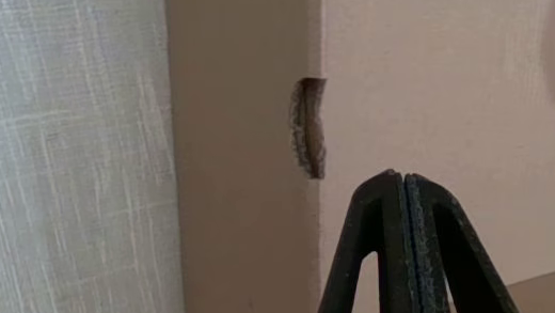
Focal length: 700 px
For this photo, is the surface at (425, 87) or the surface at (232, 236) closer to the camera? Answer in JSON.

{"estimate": "surface at (232, 236)"}

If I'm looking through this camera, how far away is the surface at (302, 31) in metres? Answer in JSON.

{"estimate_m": 0.182}

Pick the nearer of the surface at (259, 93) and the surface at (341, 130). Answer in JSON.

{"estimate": "surface at (259, 93)"}

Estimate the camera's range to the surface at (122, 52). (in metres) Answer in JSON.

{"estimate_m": 0.280}

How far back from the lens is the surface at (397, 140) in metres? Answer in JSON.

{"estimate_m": 0.314}

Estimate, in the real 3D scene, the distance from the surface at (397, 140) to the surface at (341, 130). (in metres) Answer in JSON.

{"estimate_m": 0.032}

